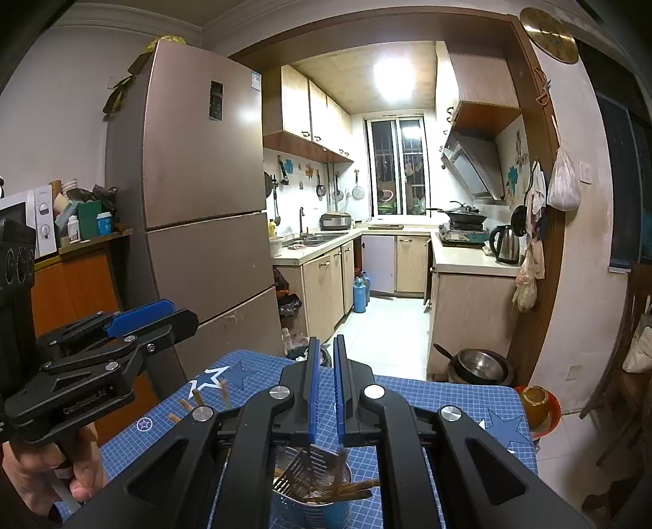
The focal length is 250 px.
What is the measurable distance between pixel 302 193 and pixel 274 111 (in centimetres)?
117.0

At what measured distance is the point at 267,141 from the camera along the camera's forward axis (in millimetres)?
1749

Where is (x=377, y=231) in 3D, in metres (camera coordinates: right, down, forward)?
(0.590, -0.518, 2.769)

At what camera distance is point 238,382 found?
550 millimetres

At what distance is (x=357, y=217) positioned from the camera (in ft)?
10.54

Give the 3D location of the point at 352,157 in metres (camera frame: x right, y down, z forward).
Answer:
(0.342, -1.494, 2.877)

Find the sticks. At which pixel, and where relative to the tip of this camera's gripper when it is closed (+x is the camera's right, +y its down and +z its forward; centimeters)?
(355,486), offset (2.2, 12.3, 1.1)

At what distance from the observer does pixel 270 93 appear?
1442 millimetres

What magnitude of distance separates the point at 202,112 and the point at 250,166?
0.32 metres

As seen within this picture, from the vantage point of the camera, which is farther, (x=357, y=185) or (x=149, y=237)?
(x=357, y=185)

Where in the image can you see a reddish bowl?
(556,410)

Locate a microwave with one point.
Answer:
[29,220]

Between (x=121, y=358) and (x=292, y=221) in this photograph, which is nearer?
(x=121, y=358)

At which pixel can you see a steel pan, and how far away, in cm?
(481, 366), 112.4 cm

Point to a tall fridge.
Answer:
(196, 228)

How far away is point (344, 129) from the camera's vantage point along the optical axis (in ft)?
8.51

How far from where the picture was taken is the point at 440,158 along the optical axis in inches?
103.09

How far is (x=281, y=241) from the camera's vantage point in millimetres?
2070

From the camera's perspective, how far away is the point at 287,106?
1498 millimetres

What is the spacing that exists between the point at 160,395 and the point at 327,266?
1414 millimetres

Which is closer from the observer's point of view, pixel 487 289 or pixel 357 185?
pixel 487 289

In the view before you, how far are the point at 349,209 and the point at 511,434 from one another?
3146 mm
